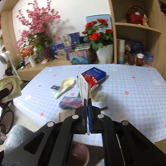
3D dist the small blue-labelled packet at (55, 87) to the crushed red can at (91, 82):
22.9 cm
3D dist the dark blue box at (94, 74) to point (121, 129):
43.1 cm
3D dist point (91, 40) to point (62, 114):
56.2 cm
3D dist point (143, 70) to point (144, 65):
16.2 cm
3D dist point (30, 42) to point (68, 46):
62.4 cm
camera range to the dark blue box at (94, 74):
47.8 cm
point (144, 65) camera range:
58.3 cm
